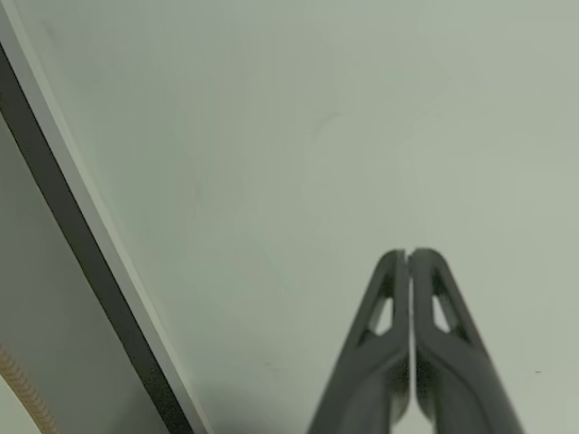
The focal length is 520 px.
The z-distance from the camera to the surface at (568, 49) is 485 millimeters.
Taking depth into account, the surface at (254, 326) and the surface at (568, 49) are 544 millimeters apart.
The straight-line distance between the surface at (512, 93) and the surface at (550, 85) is 40 millimeters.
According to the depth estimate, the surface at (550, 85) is 506 millimeters from the camera.
